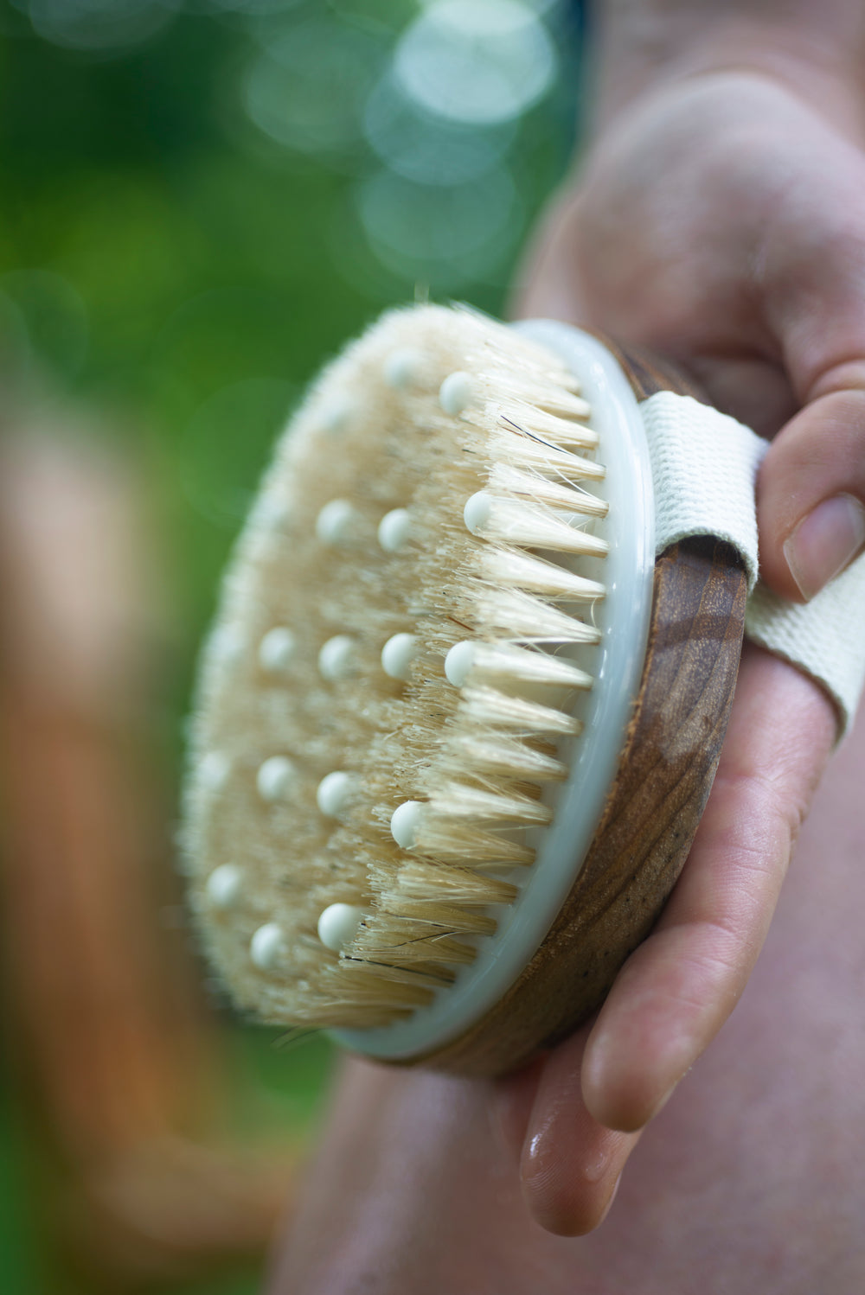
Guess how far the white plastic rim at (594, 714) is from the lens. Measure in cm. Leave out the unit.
18.1

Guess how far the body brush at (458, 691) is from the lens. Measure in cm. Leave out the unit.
19.3

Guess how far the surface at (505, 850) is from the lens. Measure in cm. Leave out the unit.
18.8

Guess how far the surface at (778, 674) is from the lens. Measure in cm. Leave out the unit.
20.5

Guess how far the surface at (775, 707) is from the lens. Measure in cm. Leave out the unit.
20.4

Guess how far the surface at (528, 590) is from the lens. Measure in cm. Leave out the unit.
19.2

